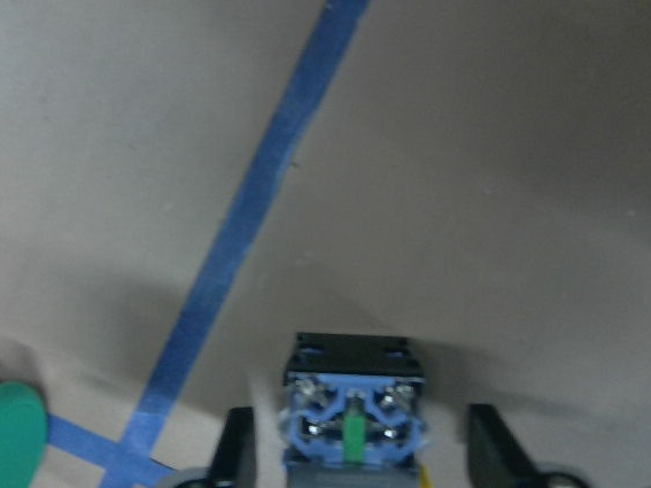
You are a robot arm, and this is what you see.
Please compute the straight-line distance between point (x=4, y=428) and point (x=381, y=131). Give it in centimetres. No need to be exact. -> about 13 centimetres
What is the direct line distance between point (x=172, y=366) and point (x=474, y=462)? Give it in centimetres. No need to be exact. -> about 9 centimetres
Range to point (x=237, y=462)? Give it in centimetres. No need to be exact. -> about 11 centimetres
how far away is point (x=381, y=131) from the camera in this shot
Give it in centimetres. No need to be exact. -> about 15 centimetres
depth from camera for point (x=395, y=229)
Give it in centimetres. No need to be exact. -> about 15 centimetres
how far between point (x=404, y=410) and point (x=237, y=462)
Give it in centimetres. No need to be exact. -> about 5 centimetres
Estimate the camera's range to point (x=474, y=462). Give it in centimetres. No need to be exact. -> about 13 centimetres
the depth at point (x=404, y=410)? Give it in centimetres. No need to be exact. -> about 14 centimetres
